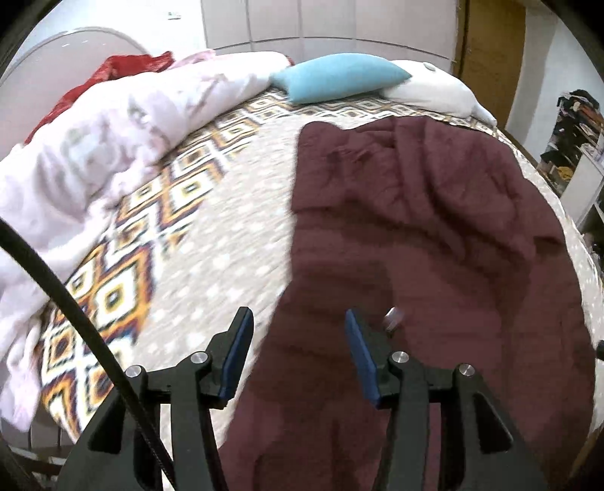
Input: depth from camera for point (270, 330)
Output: 194 mm.
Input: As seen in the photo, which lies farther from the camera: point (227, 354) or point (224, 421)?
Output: Point (224, 421).
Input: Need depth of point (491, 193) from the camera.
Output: 202 mm.
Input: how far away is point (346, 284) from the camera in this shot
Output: 224 mm.
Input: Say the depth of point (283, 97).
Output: 699 mm.
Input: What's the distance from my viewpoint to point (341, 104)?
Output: 623 mm.
